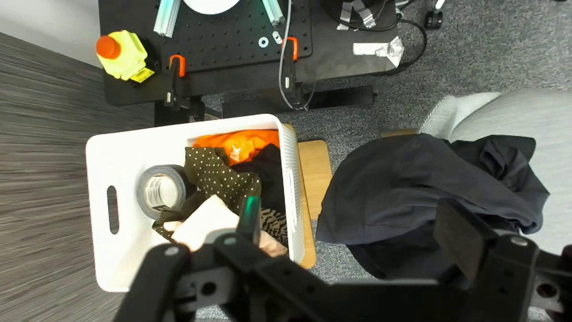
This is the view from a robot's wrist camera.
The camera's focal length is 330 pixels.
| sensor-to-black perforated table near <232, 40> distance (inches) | 25 |
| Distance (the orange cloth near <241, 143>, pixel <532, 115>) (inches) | 27 |
